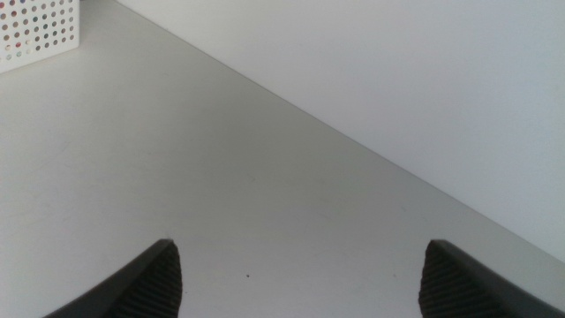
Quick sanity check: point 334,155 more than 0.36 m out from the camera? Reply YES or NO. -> YES
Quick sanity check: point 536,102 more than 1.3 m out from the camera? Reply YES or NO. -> NO
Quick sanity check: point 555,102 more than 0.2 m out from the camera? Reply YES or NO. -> YES
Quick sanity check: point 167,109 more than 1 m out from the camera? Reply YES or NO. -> NO
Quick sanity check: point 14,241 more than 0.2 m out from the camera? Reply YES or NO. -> YES
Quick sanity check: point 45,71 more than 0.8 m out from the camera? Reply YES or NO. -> NO
